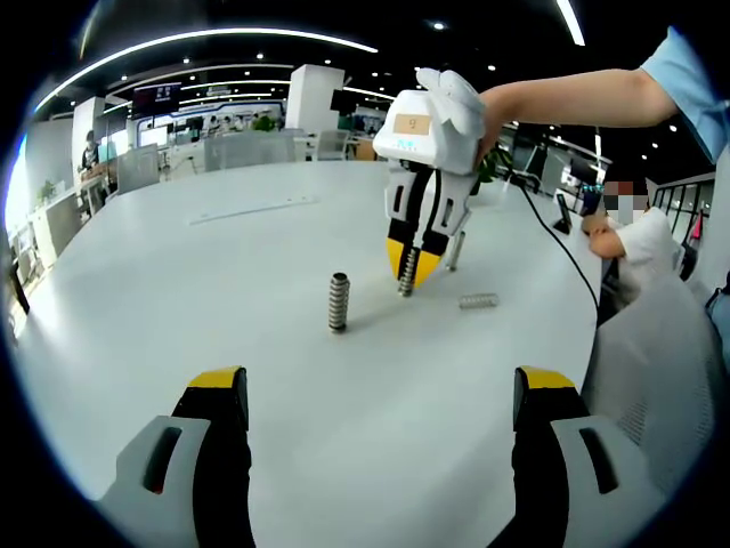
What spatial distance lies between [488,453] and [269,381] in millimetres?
172

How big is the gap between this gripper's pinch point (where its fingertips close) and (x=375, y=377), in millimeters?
68

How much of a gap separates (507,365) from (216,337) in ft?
0.90

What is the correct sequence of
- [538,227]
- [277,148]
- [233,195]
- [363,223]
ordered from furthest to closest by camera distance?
[277,148] > [538,227] > [233,195] > [363,223]

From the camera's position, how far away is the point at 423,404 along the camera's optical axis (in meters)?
0.16

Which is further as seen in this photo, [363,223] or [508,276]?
[363,223]

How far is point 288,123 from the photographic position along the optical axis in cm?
455.8

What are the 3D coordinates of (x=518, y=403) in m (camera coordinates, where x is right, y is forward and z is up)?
(0.063, 0.080, -0.060)

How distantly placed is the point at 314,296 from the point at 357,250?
0.12 m

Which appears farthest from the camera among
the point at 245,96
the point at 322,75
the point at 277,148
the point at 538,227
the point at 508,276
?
the point at 245,96

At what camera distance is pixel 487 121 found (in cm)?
17.3

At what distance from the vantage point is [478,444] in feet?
0.42

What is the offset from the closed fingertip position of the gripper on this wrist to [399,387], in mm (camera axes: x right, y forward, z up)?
(16, 55, -35)

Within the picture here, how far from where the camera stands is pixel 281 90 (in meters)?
4.63

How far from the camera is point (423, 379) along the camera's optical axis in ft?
0.59

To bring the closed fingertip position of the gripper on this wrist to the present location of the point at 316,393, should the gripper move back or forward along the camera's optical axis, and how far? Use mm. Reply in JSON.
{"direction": "forward", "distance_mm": 42}

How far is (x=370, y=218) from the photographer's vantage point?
46.8 centimetres

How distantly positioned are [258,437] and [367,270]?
0.23 metres

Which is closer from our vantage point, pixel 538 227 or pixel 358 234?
pixel 358 234

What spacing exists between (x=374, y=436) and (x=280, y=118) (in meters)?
6.42

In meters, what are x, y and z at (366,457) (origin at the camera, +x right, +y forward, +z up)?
(-0.005, 0.119, -0.122)

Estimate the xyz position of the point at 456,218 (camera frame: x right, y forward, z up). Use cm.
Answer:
(7.3, 20.6, 4.3)

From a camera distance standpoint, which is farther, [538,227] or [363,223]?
[538,227]

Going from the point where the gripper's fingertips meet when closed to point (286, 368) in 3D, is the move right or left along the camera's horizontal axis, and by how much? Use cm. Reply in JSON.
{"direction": "left", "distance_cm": 7.4}

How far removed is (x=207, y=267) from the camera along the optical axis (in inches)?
10.36

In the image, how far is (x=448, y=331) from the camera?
230mm

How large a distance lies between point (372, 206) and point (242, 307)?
391mm
